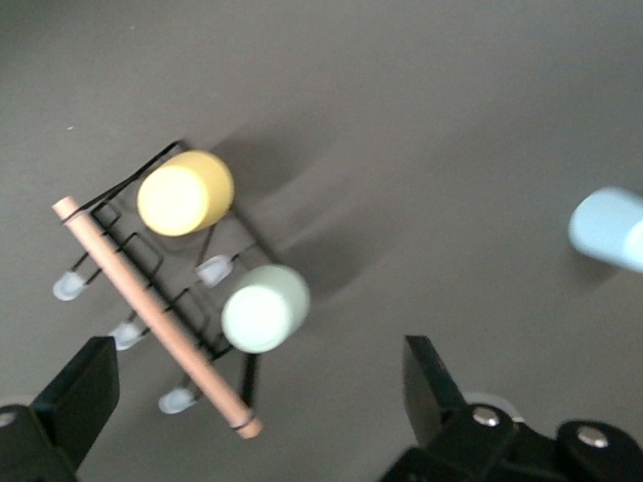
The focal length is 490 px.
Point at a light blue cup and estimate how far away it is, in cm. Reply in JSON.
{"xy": [626, 232], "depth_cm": 48.2}
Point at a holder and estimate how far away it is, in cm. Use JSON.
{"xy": [125, 205], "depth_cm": 54.8}
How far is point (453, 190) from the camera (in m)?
0.549
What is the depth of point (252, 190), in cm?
54.6
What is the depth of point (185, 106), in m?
0.529
